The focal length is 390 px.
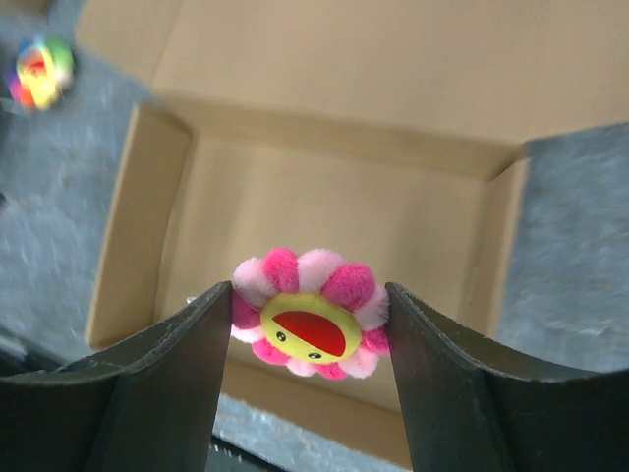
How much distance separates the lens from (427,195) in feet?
0.916

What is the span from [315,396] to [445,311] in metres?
0.112

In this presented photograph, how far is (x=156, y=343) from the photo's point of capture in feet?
0.286

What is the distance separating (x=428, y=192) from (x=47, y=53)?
0.370 meters

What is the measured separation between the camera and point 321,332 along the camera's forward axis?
133 mm

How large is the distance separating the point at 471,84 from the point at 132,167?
0.235 m

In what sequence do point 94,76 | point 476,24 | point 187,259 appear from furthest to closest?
1. point 94,76
2. point 187,259
3. point 476,24

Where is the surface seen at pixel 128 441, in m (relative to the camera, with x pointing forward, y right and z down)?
(0.065, -0.032, 0.035)

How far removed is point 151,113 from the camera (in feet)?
0.938

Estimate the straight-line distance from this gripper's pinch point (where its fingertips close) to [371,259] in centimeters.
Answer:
14.5

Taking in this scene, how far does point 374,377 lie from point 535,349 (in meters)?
0.112

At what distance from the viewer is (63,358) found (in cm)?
35.9

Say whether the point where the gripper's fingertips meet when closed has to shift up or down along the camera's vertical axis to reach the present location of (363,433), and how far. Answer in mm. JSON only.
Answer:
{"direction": "down", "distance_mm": 107}

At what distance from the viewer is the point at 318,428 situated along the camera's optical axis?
0.244m

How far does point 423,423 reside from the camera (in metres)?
0.099

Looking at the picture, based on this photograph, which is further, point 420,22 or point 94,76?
point 94,76

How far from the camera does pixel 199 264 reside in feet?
1.062

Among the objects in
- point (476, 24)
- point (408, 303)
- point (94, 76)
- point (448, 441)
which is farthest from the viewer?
point (94, 76)

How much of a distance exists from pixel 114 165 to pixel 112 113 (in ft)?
0.163

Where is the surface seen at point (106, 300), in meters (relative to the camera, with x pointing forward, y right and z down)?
(0.283, -0.153, 0.047)

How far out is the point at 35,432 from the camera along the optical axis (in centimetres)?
4.8

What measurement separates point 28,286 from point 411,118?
1.265ft

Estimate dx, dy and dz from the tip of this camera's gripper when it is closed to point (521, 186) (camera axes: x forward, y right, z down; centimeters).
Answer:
(6.0, 11.6, -4.8)

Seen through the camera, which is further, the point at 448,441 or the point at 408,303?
the point at 408,303

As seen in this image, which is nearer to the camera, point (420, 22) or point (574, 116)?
point (574, 116)

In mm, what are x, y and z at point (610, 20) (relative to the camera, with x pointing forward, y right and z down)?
(201, 157, -114)

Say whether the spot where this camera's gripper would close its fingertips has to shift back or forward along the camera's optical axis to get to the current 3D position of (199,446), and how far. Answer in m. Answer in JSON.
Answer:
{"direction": "back", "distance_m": 0.044}
